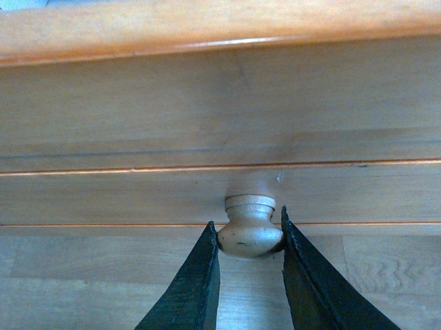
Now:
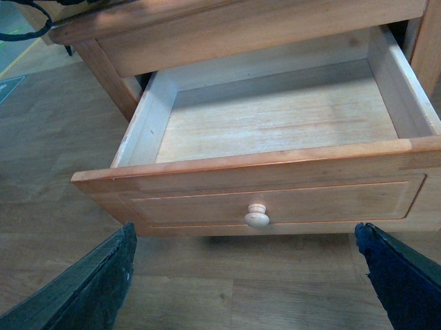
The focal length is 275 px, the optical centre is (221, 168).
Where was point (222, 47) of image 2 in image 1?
out of view
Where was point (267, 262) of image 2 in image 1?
[228, 259]
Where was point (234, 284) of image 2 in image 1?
hidden
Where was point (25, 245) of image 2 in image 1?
out of view
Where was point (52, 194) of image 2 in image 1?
out of view
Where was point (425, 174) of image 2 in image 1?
out of view
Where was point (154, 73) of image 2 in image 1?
out of view
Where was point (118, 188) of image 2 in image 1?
out of view
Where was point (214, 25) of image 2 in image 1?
out of view
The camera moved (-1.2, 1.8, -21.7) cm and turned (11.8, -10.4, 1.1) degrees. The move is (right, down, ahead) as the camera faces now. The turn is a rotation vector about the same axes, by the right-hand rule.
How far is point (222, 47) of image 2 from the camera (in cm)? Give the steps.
Same point in image 1: out of view, so can't triangulate
Depth: about 34.0 cm
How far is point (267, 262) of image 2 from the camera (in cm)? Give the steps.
Same point in image 1: (228, 259)
Lens distortion: small
Corrected for the turn = (228, 259) rotated by (-11.8, 10.4, -1.1) degrees = (285, 330)
Shift in y = 330 - 262 = 68 px
Pixels from centre = 330 - 168 = 162 px
Depth = (focal length * move down - pixels from centre * move ahead) / shift = (275 * 1.8 - 162 * (-21.7)) / 68 = (495 - (-3515.4)) / 68 = 4010.4 / 68 = 59.0 cm
